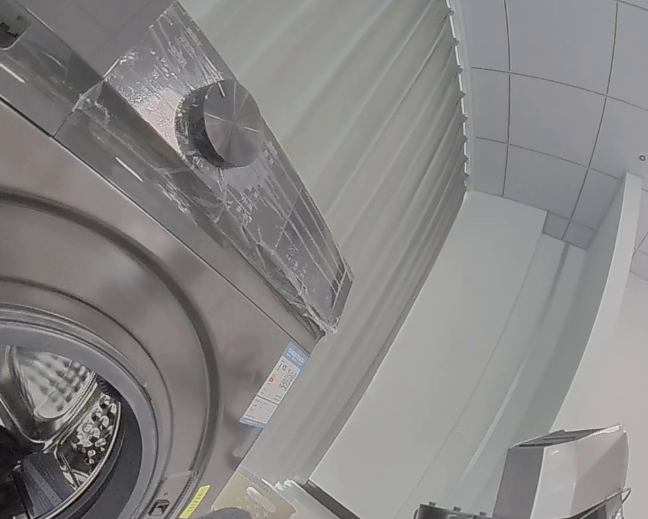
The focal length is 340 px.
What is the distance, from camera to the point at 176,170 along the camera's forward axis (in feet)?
0.682

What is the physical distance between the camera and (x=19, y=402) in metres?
0.355

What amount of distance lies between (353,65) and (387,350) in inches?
76.18

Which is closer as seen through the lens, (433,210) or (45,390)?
(45,390)

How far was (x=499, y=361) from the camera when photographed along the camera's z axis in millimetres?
2338

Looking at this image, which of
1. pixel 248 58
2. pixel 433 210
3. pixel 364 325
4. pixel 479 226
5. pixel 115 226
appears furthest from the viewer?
pixel 479 226

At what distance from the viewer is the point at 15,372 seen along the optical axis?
34.5cm

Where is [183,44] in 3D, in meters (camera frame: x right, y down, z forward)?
(-0.079, -0.142, 0.196)

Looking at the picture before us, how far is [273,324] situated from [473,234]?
112.08 inches

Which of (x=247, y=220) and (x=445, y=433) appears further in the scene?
(x=445, y=433)

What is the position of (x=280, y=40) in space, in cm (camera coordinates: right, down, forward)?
(-9.0, -61.8, 91.4)

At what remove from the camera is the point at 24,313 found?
148 millimetres

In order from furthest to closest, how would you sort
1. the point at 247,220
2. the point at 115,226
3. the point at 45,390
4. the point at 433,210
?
the point at 433,210 > the point at 45,390 > the point at 247,220 > the point at 115,226

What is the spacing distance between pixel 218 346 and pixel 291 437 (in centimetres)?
171.3

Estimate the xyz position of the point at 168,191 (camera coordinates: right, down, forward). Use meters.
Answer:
(-0.097, -0.048, 0.209)

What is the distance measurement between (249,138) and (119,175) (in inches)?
3.75

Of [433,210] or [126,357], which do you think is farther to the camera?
[433,210]

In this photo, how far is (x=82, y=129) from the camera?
155 millimetres

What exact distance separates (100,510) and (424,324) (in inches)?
100.78

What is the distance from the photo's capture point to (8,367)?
0.334 m

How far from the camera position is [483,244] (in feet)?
9.194

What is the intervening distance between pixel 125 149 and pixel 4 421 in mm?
501

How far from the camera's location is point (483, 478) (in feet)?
6.488
